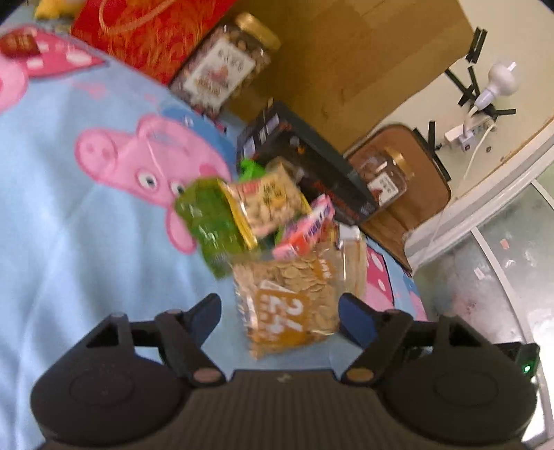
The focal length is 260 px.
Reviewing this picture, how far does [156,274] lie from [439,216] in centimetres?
80.7

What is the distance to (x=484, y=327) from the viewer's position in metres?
0.49

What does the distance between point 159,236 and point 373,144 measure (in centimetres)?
49.9

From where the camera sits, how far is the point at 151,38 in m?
0.22

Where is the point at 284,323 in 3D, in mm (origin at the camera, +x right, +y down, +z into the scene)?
(1, 58, 167)

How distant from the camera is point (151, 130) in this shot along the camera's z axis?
0.21 meters

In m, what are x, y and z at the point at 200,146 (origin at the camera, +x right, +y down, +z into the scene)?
(-0.088, -0.097, 0.254)

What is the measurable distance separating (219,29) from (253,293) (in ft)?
1.02

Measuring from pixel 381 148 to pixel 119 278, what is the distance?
1.810ft

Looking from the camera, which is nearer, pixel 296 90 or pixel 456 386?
pixel 456 386

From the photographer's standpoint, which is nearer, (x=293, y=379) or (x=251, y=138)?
(x=293, y=379)

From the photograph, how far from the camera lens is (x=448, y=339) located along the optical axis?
0.07 meters

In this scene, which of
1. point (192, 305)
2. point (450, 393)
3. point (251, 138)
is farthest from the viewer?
point (251, 138)

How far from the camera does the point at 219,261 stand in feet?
0.60

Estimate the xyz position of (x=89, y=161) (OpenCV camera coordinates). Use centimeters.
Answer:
(-13.5, -5.3, 13.6)

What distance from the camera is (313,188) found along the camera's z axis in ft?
1.00

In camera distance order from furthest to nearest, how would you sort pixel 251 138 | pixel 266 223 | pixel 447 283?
pixel 447 283 > pixel 251 138 > pixel 266 223

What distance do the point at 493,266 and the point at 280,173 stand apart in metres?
0.65

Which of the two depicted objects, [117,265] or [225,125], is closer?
[117,265]

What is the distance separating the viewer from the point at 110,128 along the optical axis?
166 mm

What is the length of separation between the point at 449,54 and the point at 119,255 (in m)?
0.64

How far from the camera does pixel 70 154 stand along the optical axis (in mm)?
124

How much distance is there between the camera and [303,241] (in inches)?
8.89
